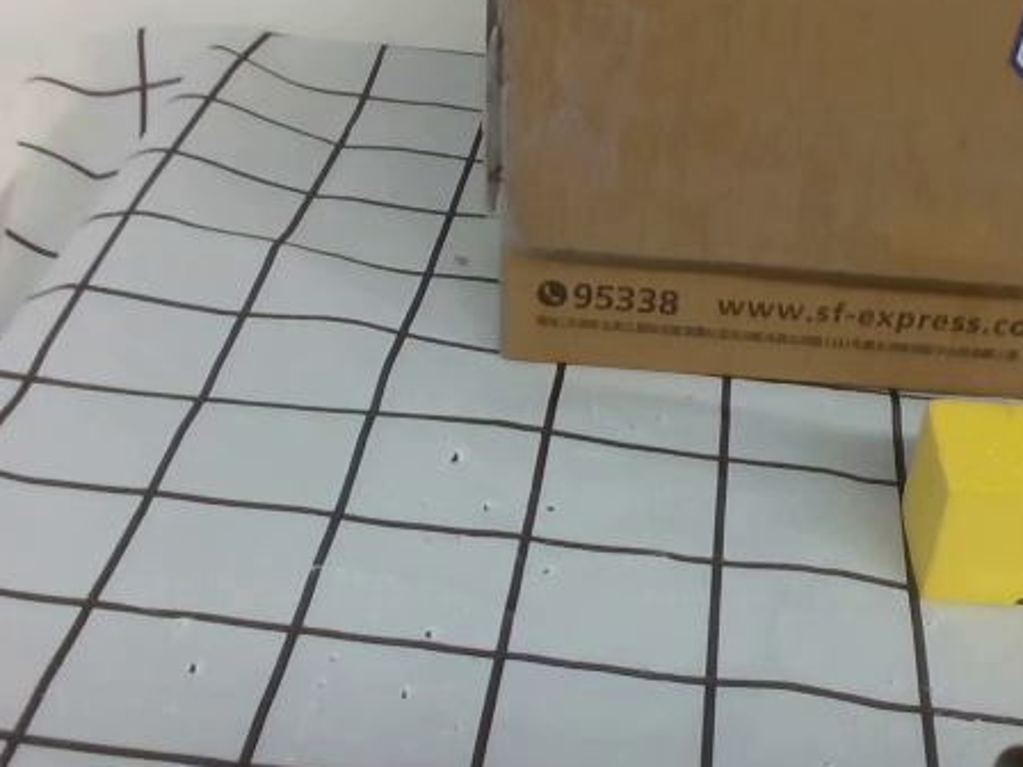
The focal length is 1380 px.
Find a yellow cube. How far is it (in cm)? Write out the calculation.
Position in the image: (1003, 491)
Opposite edges: (998, 601), (1008, 405)
Apparent span = √((1008 − 998)² + (601 − 405)²) = 196 px
Real span ≈ 4.7 cm
Distance from the camera = focal length × real span ÷ apparent span = 1380 × 4.7 ÷ 196 = 33.1 cm
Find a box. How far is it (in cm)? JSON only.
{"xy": [941, 160], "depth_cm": 34.6}
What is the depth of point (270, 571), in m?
0.327
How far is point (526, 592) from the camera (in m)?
0.326
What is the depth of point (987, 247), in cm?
36.2
